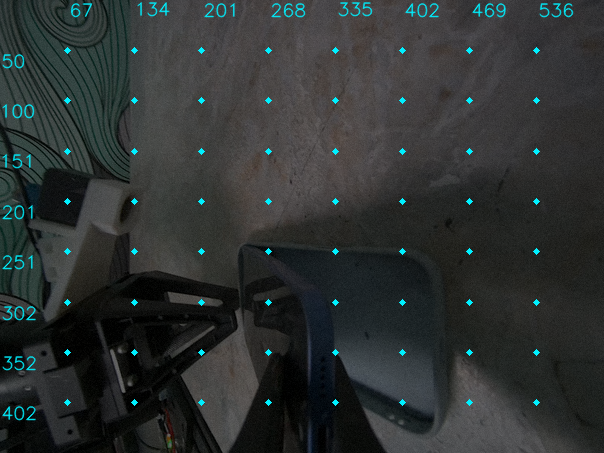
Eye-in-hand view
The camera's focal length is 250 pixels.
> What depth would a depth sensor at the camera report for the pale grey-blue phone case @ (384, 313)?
122mm
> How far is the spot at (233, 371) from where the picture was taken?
243mm
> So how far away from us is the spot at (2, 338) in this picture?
161mm
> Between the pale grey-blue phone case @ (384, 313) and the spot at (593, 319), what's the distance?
68mm
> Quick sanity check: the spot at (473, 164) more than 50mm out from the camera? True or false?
true
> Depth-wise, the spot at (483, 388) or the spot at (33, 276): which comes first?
the spot at (483, 388)
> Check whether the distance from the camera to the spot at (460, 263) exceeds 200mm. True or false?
false
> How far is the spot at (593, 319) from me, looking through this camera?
76mm
